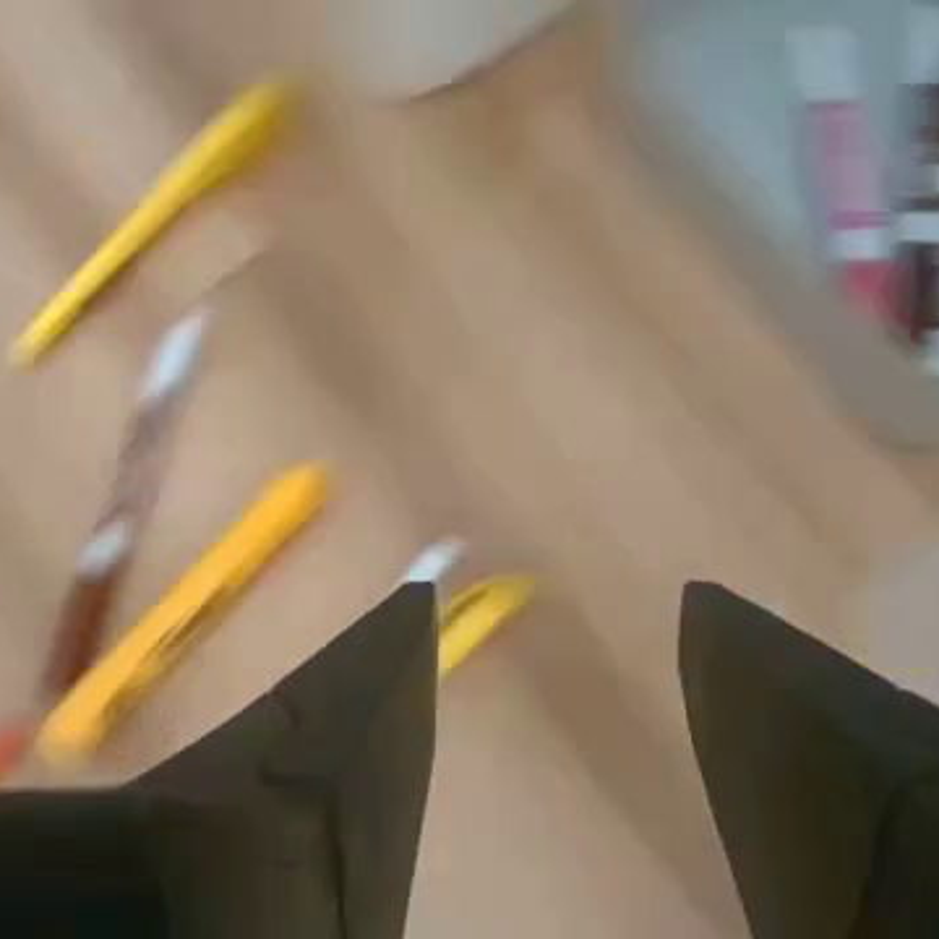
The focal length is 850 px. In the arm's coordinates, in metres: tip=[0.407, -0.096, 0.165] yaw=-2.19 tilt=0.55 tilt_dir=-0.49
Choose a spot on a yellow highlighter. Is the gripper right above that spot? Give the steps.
Yellow highlighter: at (241, 131)
Where the gripper would land: (558, 626)
Error right in the picture ≈ -0.113 m
Error up in the picture ≈ 0.175 m
Picture right, in the arm's axes = (cos(yaw), sin(yaw)) = (cos(-2.19), sin(-2.19)) = (-0.580, -0.814)
Picture up, in the arm's axes = (-sin(yaw), cos(yaw)) = (0.814, -0.580)
Move = error right · picture right + error up · picture up = -0.113 · (-0.580, -0.814) + 0.175 · (0.814, -0.580) = (0.208, -0.010) m
Goal = tip + move = (0.407, -0.096) + (0.208, -0.010) = (0.615, -0.106) m
Length of the move = √(0.208² + (-0.010)²) = 0.208 m
Lined up (within 0.02 m)? 0.208 ≥ 0.02, so no
